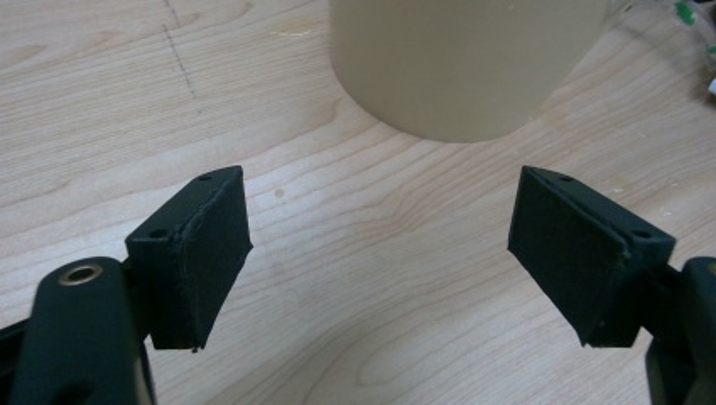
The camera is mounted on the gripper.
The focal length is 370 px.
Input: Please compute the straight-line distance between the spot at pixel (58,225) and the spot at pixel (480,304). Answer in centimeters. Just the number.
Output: 18.2
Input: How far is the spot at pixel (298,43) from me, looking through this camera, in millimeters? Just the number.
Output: 221
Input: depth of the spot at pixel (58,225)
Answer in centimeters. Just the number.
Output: 15.2
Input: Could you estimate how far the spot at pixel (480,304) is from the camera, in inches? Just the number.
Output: 6.3
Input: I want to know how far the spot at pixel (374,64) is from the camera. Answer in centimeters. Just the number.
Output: 17.7
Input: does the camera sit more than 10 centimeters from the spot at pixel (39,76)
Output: yes
